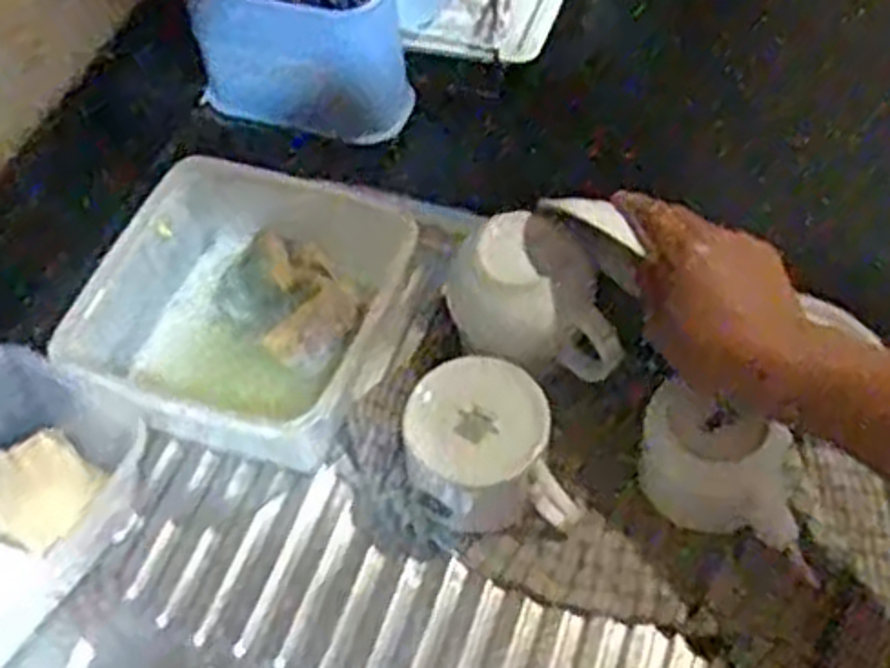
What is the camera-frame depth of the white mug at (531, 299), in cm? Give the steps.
Edge pixels: (465, 239), (614, 370)
Real span across the view ≈ 11.9 cm
Span in pixels = sqrt((614 - 465)^2 + (370 - 239)^2) = 198 px
Focal length ≈ 1160 px
Distance from the camera = focal length * real span / span in pixels = 1160 * 11.9 / 198 = 69.7 cm
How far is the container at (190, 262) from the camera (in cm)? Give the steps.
Edge pixels: (288, 175), (173, 435)
Real span across the view ≈ 17.6 cm
Span in pixels = sqrt((288 - 173)^2 + (435 - 175)^2) = 284 px
Distance from the camera = focal length * real span / span in pixels = 1160 * 17.6 / 284 = 71.9 cm
